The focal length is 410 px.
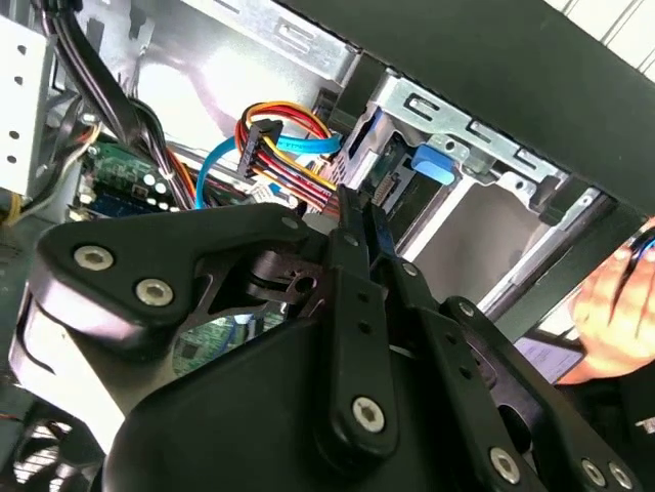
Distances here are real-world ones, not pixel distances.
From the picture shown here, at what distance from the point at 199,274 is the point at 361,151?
0.114 metres

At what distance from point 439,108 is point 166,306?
0.352ft

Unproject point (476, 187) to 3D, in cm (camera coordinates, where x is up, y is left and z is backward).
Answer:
(3.6, -9.7, -26.3)

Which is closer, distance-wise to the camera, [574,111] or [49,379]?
[49,379]

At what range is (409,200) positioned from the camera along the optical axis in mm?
171

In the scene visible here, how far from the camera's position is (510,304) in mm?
182

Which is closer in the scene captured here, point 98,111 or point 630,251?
point 98,111

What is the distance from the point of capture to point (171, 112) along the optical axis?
0.976 feet

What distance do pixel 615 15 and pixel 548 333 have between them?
313 millimetres

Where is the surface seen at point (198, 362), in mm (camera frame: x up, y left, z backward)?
(-125, 135, -424)

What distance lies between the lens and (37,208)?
30.8cm

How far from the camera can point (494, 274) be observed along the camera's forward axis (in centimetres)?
21.4

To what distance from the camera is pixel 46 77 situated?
13.2 cm

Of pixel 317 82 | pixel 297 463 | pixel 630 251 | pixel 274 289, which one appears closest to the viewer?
pixel 297 463

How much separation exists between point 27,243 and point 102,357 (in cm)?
30.8

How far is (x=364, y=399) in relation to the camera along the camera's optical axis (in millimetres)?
68

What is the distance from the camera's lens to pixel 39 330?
74mm

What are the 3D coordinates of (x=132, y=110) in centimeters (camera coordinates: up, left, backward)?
(6.0, 8.8, -18.3)

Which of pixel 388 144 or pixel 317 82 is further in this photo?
pixel 317 82

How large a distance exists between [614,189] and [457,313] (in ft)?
0.277

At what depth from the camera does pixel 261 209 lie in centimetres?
11.3

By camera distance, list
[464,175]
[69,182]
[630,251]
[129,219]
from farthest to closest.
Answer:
[630,251], [69,182], [464,175], [129,219]

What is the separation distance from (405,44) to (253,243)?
0.245 ft
